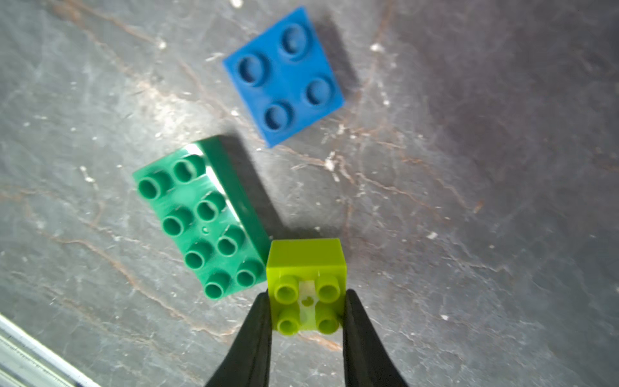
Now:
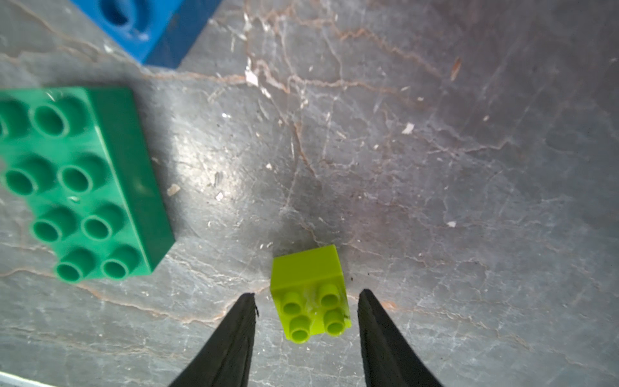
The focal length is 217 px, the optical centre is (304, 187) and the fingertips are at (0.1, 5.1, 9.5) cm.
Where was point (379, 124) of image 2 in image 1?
[411, 226]
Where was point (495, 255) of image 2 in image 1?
[473, 354]
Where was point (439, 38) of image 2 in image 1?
[472, 183]
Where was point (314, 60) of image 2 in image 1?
[379, 168]
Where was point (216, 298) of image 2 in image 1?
[231, 316]
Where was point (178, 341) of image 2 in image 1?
[181, 343]
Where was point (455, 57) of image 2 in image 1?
[480, 198]
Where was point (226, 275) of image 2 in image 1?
[248, 300]
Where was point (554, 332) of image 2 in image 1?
out of view
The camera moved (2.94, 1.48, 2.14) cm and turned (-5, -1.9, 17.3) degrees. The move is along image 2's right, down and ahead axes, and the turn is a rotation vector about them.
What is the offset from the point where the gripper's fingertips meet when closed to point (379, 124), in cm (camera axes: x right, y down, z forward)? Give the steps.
Match in image 1: (411, 226)
Lens distortion: small, but non-square pixels can throw off triangulation
Estimated depth ≈ 8.8 cm
Right of the camera = (x - centre x) × depth / focal length = (379 - 304) × 8.8 / 217 = 3.0 cm
Down from the camera = (y - centre y) × depth / focal length = (124 - 187) × 8.8 / 217 = -2.6 cm
Offset = (right, down, depth) - fingertips = (3.0, -2.6, 8.8) - (0.1, 5.1, 9.5) = (2.9, -7.7, -0.7) cm
Between the fingers? no
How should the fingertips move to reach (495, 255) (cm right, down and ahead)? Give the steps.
Match in image 1: (473, 354)
Lens distortion: small, but non-square pixels can throw off triangulation
Estimated depth ≈ 11.7 cm
Right of the camera ≈ 10.3 cm
Down from the camera ≈ 3.4 cm
Offset = (right, down, depth) - fingertips = (10.3, 3.4, 11.7) - (0.1, 5.1, 9.5) = (10.2, -1.7, 2.2) cm
Between the fingers? no
